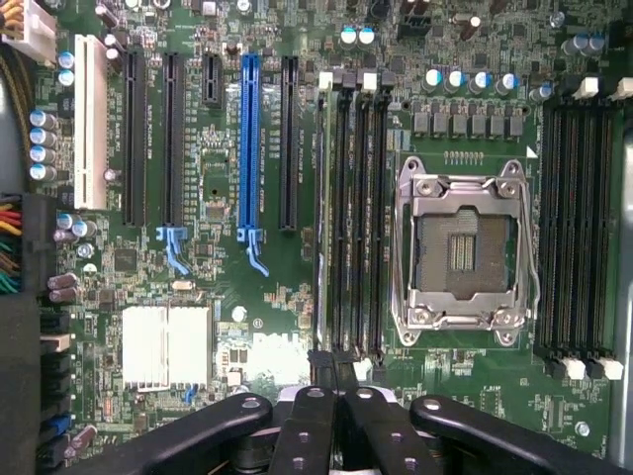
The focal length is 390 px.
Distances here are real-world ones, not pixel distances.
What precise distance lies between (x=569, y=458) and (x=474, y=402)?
15.2cm

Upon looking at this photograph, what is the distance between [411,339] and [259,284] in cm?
8.9

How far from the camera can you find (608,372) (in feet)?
0.666

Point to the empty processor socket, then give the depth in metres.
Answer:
(465, 247), 0.212 metres

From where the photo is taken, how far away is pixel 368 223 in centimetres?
21.1

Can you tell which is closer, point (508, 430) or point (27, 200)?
point (508, 430)

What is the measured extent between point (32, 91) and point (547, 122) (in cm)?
27.7

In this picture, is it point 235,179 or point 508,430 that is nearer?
point 508,430

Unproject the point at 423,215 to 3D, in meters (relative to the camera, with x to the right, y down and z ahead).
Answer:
(0.058, -0.014, 0.209)

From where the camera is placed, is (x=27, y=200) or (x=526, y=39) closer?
(x=27, y=200)

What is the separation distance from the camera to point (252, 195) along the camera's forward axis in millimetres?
206

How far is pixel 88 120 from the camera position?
194 mm

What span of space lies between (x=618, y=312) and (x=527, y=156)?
10.1 cm

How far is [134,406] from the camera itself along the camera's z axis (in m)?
0.211

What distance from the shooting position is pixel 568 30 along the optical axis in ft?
0.700

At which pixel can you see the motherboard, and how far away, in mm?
[228, 149], 209 mm

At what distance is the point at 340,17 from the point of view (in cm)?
20.9

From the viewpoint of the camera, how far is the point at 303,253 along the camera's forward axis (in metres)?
0.212

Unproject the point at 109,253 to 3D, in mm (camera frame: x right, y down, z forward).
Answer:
(-111, 6, 209)
